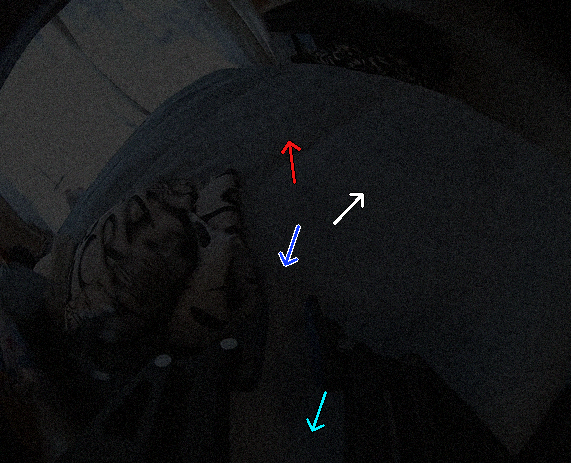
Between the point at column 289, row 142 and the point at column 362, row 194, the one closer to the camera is the point at column 362, row 194.
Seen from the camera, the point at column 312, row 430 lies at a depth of 9.9 centimeters.
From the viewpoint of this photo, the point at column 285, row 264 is 17.1 centimeters away.
